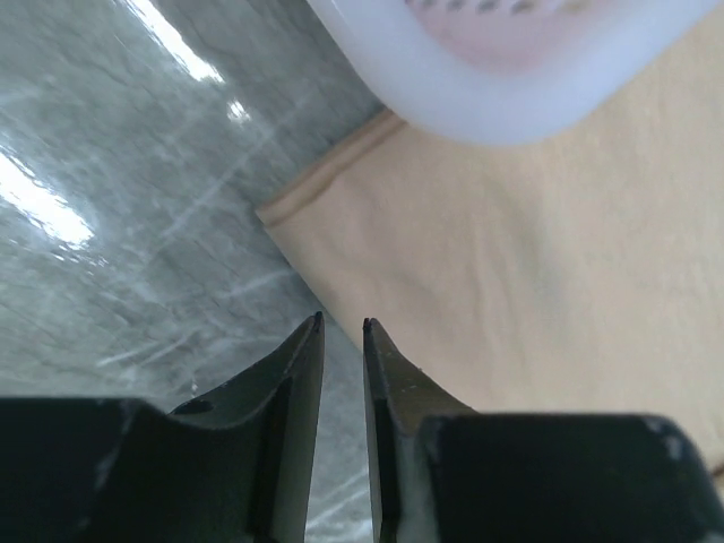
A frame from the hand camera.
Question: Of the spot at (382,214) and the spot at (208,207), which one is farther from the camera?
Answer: the spot at (382,214)

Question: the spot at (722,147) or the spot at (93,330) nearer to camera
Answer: the spot at (93,330)

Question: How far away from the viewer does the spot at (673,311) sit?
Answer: 295 millimetres

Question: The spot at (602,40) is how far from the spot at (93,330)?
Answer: 189 millimetres

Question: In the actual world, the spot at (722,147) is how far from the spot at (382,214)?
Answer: 219 millimetres

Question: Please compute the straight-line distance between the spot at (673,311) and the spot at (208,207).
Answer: 301 millimetres

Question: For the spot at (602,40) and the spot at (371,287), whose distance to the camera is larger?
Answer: the spot at (371,287)

